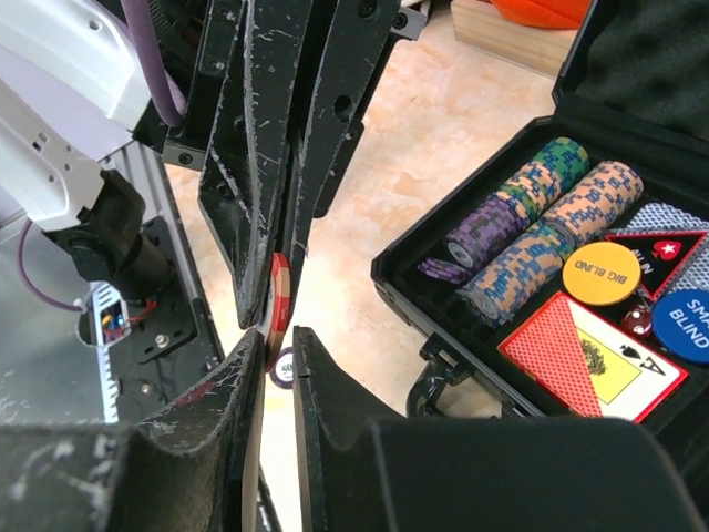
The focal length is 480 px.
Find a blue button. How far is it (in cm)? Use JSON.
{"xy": [699, 324], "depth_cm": 29.9}
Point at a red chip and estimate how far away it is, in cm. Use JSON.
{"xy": [280, 290], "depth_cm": 14.3}
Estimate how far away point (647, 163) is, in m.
0.36
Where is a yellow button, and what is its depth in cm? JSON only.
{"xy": [603, 273], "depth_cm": 33.5}
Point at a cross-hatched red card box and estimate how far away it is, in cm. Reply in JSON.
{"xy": [587, 360], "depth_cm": 31.5}
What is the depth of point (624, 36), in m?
0.37
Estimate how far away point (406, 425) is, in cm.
3.4
